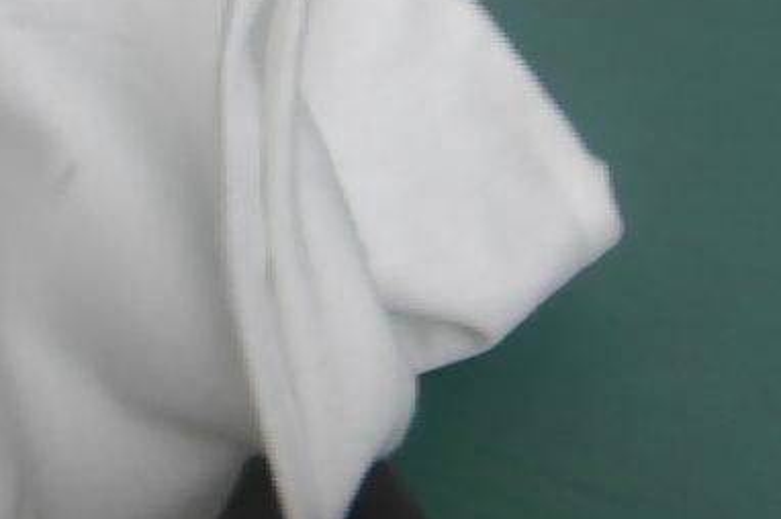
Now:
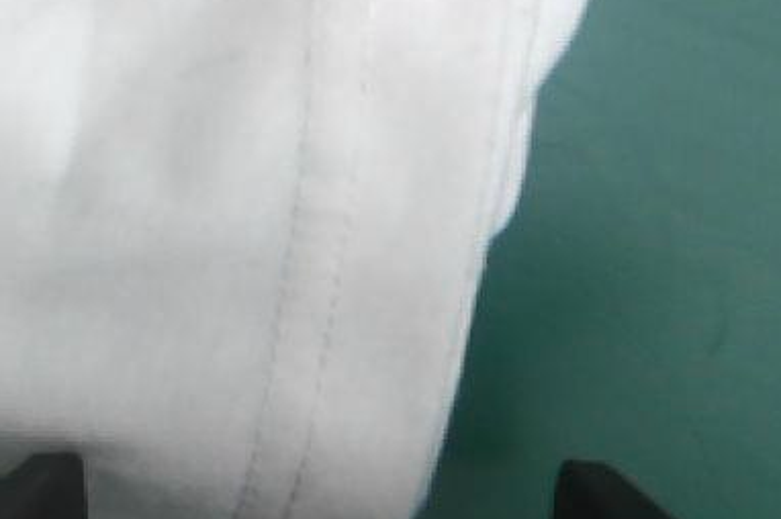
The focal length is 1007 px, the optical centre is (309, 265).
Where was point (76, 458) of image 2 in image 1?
on the gripper
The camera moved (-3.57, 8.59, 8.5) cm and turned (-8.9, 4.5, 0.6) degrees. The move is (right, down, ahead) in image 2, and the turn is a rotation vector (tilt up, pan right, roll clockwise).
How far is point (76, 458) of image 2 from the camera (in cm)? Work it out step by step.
In image 1: it moves with the camera, so can't triangulate
Depth by eye ≈ 11.6 cm
